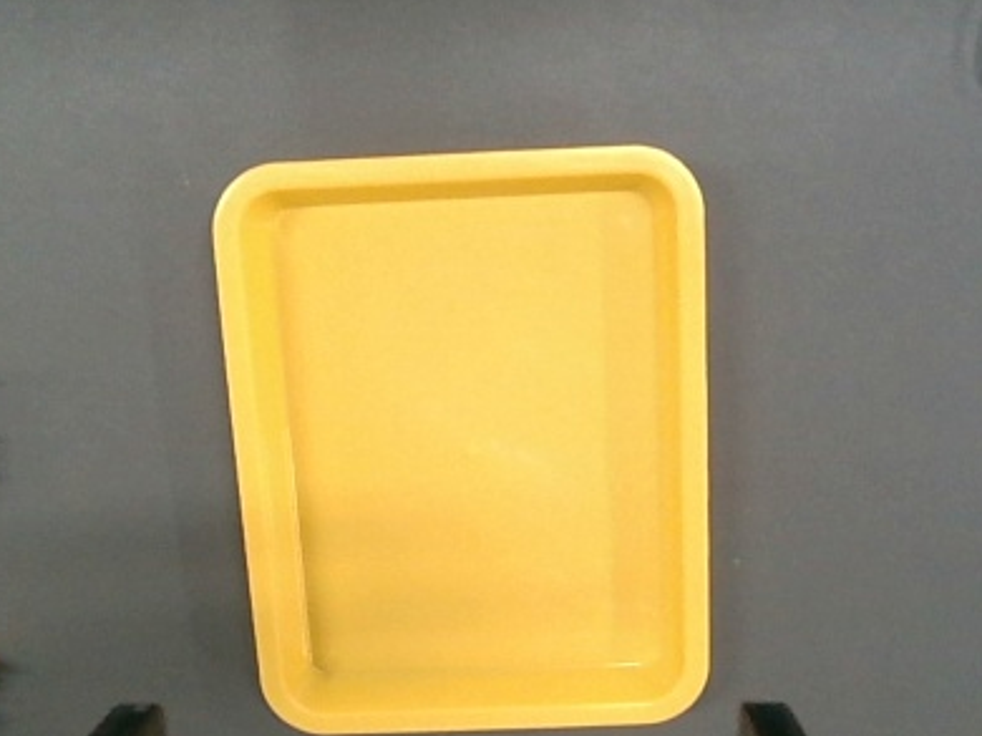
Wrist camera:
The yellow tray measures 264 millimetres across.
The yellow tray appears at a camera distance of 564 millimetres.
